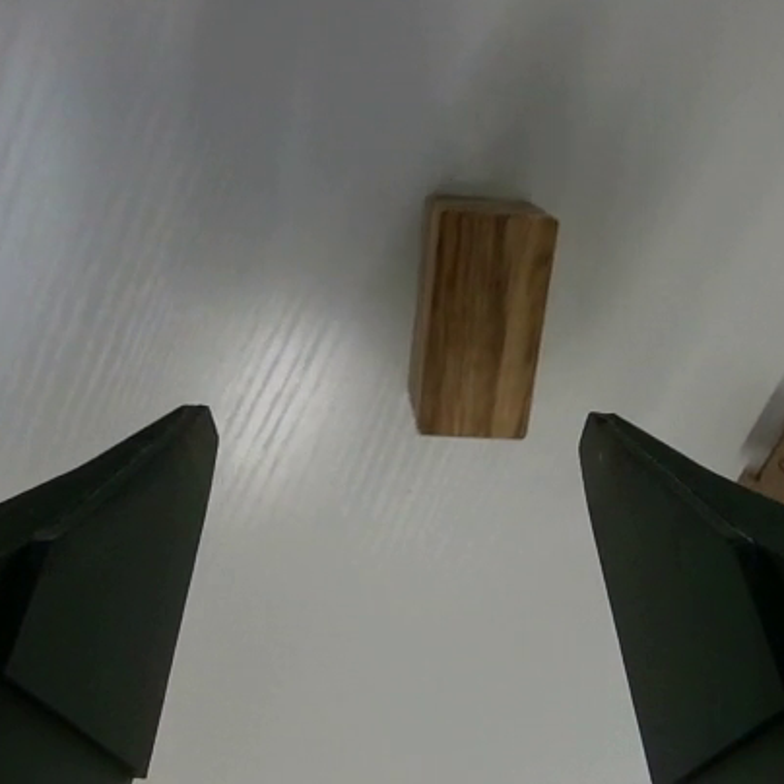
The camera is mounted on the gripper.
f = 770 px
Q1. my fingertips and the darker bar-shaped wood block: how far apart? (Unit: centimeters) Round it. Don't use digits.
A1. Six centimetres.

